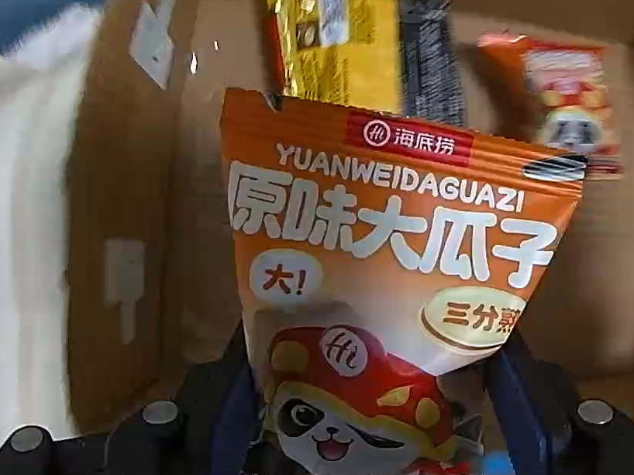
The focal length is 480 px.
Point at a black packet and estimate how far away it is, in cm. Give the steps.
Pixel: (433, 55)
Endpoints: (402, 63), (457, 61)
Apparent span = √((457 - 402)² + (63 - 61)²) = 55 px
Physical span ≈ 3.2 cm
Depth = focal length × physical span / apparent span = 480 × 3.2 / 55 = 27.9 cm
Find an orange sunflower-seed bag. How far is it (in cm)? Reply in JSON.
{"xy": [387, 256], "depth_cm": 8.7}
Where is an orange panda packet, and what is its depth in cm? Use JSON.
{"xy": [572, 94], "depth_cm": 26.4}
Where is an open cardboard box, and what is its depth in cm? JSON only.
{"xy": [139, 147], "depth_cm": 21.1}
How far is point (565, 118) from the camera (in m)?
0.261
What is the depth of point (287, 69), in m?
0.246
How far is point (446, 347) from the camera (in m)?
0.092
